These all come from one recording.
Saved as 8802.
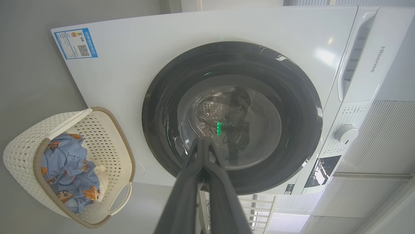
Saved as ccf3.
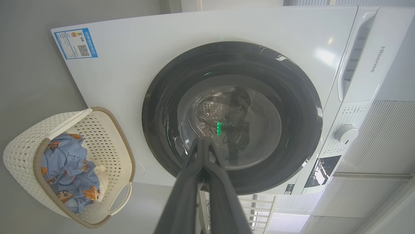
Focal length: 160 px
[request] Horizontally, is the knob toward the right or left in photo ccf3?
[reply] right
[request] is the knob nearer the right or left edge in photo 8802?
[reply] right
